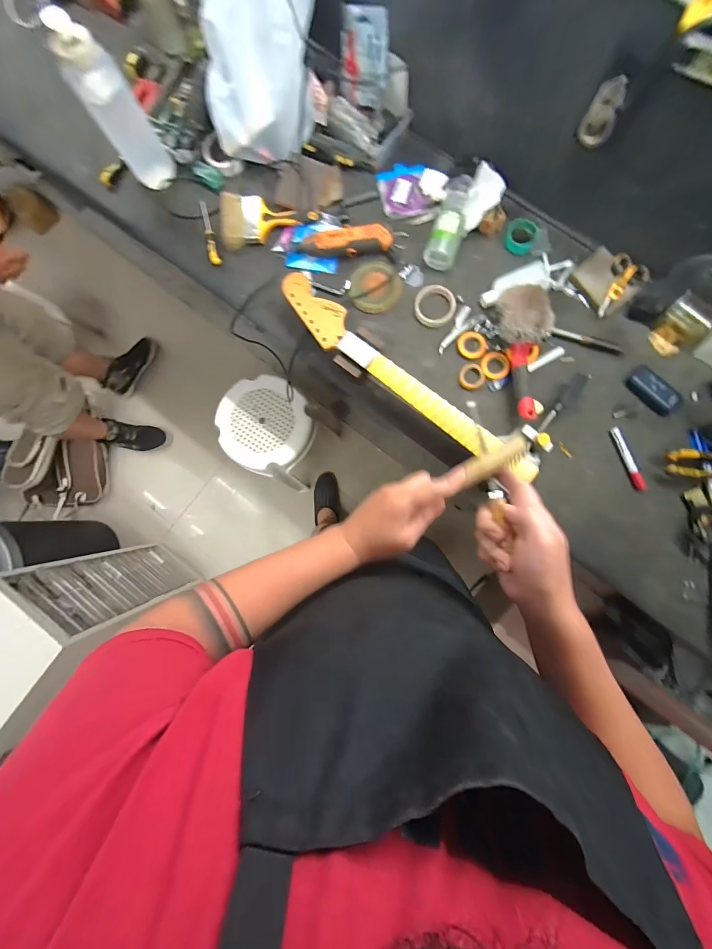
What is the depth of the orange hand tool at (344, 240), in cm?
75.3
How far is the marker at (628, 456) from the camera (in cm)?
70.0
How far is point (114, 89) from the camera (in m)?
0.66
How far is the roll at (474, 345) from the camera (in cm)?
74.3
